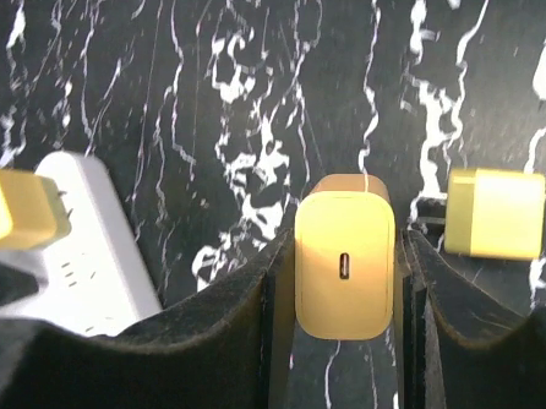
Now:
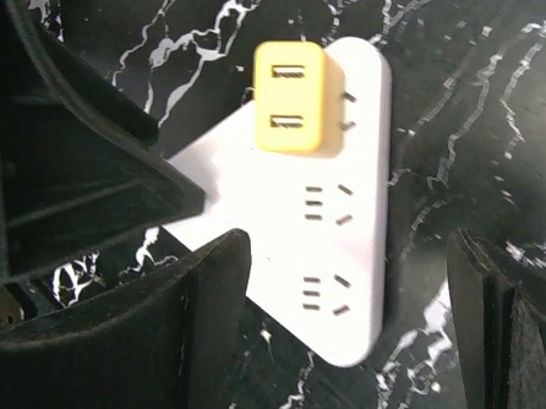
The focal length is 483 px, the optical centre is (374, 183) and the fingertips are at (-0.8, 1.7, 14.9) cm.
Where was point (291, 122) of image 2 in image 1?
out of view
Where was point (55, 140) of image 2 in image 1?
out of view
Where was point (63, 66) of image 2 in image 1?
out of view
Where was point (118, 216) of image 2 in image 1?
out of view
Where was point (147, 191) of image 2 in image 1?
out of view
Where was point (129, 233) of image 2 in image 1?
out of view
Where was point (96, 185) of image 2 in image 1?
out of view
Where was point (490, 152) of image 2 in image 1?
[182, 181]
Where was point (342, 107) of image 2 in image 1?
[61, 201]
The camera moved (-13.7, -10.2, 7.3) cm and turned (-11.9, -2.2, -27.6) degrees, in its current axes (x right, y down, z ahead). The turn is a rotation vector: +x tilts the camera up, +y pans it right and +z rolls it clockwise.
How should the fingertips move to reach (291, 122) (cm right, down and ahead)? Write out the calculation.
In image 1: out of view, so can't triangulate
Estimated depth: about 17.3 cm
Right of the camera = (x - centre x) * depth / focal length = (291 - 374) * 17.3 / 483 = -3.0 cm
Down from the camera = (y - centre y) * depth / focal length = (122 - 183) * 17.3 / 483 = -2.2 cm
Offset = (right, down, depth) - fingertips = (-3.0, -2.2, 17.3) - (-0.8, 1.7, 14.9) = (-2.2, -3.9, 2.4) cm
Is that point where the fingertips would close? no
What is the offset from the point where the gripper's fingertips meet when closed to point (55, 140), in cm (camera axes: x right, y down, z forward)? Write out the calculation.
In image 1: out of view, so can't triangulate
Estimated depth: about 15.6 cm
Right of the camera = (x - centre x) * depth / focal length = (55 - 374) * 15.6 / 483 = -10.3 cm
Down from the camera = (y - centre y) * depth / focal length = (140 - 183) * 15.6 / 483 = -1.4 cm
Offset = (right, down, depth) - fingertips = (-10.3, -1.4, 15.6) - (-0.8, 1.7, 14.9) = (-9.5, -3.1, 0.7) cm
Is that point where the fingertips would close? no
